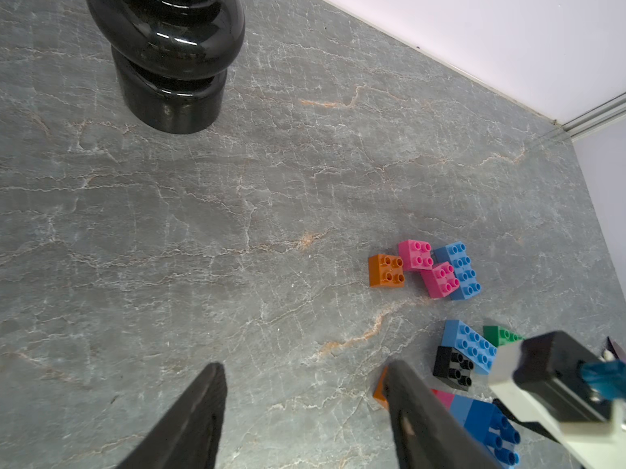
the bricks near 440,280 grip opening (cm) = 3.7
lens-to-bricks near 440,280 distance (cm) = 32.3
